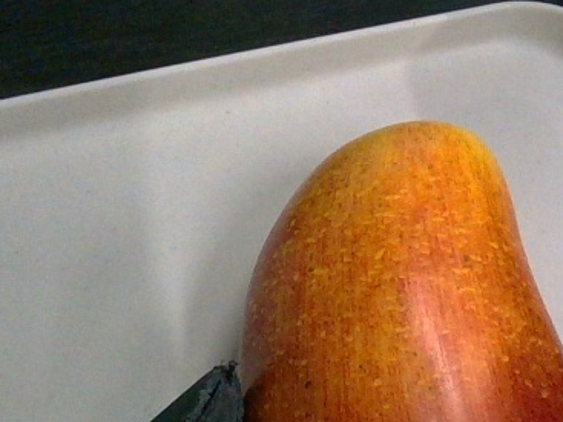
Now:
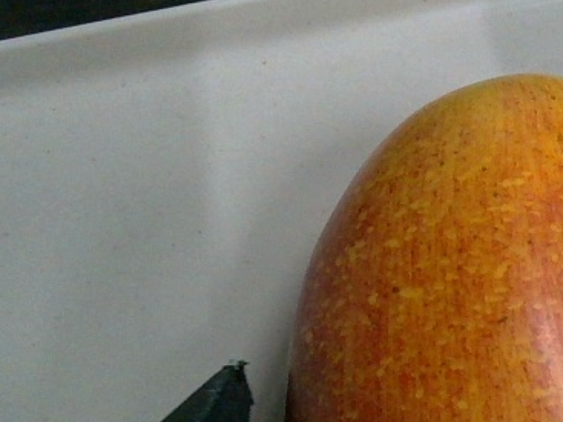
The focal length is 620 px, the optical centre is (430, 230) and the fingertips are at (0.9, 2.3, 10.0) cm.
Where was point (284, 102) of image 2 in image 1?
[244, 141]
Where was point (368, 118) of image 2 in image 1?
[312, 153]
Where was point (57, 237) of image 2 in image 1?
[58, 254]
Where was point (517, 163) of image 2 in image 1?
[397, 184]
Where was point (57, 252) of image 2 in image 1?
[58, 266]
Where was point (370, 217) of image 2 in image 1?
[297, 223]
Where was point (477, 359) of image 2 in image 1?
[360, 310]
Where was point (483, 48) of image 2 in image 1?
[406, 96]
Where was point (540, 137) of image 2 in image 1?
[416, 166]
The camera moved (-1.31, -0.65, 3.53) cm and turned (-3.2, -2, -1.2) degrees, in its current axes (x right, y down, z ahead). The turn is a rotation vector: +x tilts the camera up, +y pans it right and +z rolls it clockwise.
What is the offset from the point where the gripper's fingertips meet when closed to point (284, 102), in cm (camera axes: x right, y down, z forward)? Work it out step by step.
Same point in image 1: (244, 141)
Lens distortion: small
Corrected for the turn = (244, 141) rotated by (3.2, 2, 1.2) degrees = (268, 103)
Disparity in x = 268 - 284 = -16 px
Pixels from centre = 268 - 430 = -162 px
Depth = (focal length * move right - pixels from centre * move ahead) / disparity = (620 * (-1.31) - (-162) * 3.53) / (-16) = (-812.2 - (-571.86)) / (-16) = -240.34 / (-16) = 15.0 cm
Right of the camera = (x - centre x) * depth / focal length = (284 - 430) * 15.0 / 620 = -3.5 cm
Down from the camera = (y - centre y) * depth / focal length = (102 - 230) * 15.0 / 620 = -3.1 cm
From the fingertips = (right, down, depth) - fingertips = (-3.5, -3.1, 15.0) - (0.9, 2.3, 10.0) = (-4.4, -5.4, 5.0) cm
Would the fingertips close on that exact spot? no
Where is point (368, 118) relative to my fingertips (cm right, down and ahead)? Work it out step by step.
Same point in image 1: (312, 153)
Lens distortion: small
Corrected for the turn = (312, 153) rotated by (3.2, 2, 1.2) degrees = (335, 116)
Disparity in x = 335 - 368 = -33 px
Pixels from centre = 335 - 430 = -95 px
Depth = (focal length * move right - pixels from centre * move ahead) / disparity = (620 * (-1.31) - (-95) * 3.53) / (-33) = (-812.2 - (-335.35)) / (-33) = -476.85 / (-33) = 14.5 cm
Right of the camera = (x - centre x) * depth / focal length = (368 - 430) * 14.5 / 620 = -1.4 cm
Down from the camera = (y - centre y) * depth / focal length = (118 - 230) * 14.5 / 620 = -2.6 cm
From the fingertips = (right, down, depth) - fingertips = (-1.4, -2.6, 14.5) - (0.9, 2.3, 10.0) = (-2.3, -4.9, 4.5) cm
Would the fingertips close on that exact spot? no
